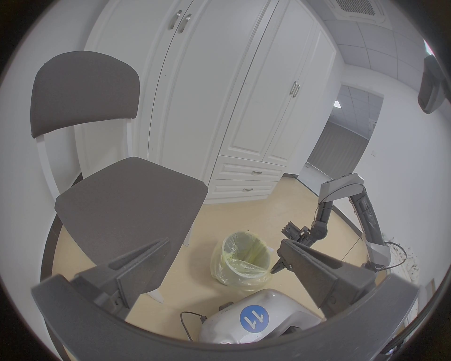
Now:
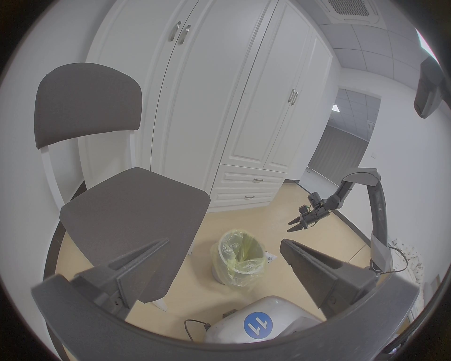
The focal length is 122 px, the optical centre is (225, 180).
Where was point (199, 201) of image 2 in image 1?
[197, 193]
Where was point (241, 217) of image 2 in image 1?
[238, 210]
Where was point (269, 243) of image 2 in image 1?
[266, 236]
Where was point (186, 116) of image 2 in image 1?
[185, 105]
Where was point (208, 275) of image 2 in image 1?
[205, 266]
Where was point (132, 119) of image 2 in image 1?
[129, 107]
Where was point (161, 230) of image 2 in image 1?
[156, 219]
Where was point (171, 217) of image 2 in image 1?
[167, 207]
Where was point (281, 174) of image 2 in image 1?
[280, 167]
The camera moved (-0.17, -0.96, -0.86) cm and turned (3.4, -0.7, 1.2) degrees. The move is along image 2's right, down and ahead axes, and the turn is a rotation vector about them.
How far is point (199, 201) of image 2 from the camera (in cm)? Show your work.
Match in image 1: (197, 193)
Lens distortion: small
Without the rotation = (197, 193) rotated by (-3.4, 0.7, -1.2) degrees = (199, 201)
Shift in x = 199 − 199 = 0 px, too small to triangulate
Depth by eye ≈ 40.2 cm
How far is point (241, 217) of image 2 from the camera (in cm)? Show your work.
Match in image 1: (238, 210)
Lens distortion: small
Without the rotation = (238, 210) rotated by (-3.4, 0.7, -1.2) degrees = (240, 218)
Shift in x = 240 − 241 = -1 px, too small to triangulate
Depth by eye ≈ 106.3 cm
